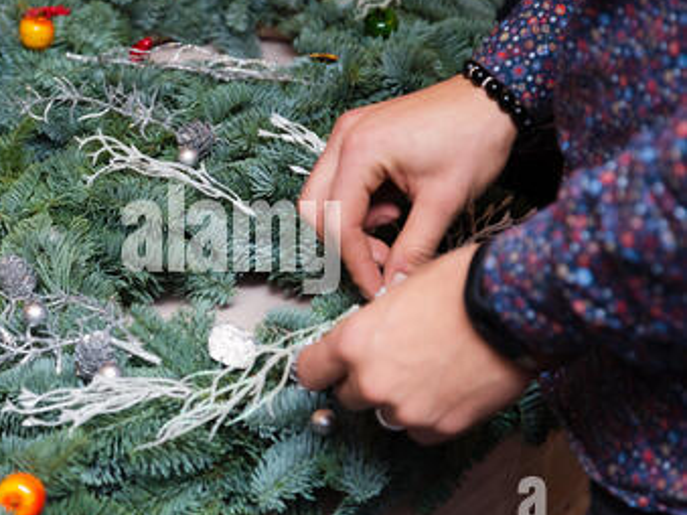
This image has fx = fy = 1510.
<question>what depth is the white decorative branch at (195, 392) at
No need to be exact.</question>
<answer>Looks like 0.89 meters.</answer>
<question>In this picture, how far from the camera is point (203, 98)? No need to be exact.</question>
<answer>Roughly 1.14 meters.</answer>
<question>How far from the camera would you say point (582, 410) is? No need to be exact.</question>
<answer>Point (582, 410) sits about 0.79 meters away.</answer>
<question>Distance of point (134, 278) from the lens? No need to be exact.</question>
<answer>1.03 meters or so.</answer>
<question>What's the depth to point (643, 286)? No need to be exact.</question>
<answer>Point (643, 286) sits about 0.68 meters away.</answer>
